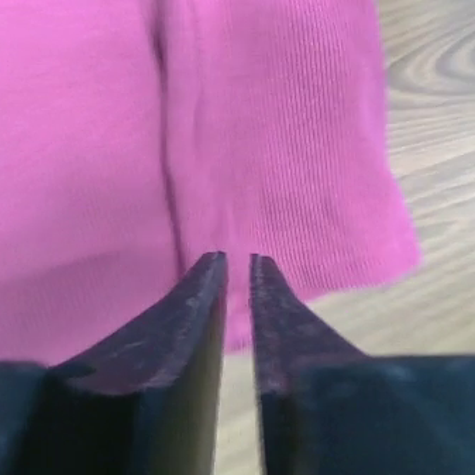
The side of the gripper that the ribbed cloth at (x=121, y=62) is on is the left.
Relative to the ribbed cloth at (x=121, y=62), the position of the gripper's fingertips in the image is lower.
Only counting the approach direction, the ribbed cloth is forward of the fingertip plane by 6.6 cm.
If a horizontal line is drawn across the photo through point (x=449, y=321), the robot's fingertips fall above it.
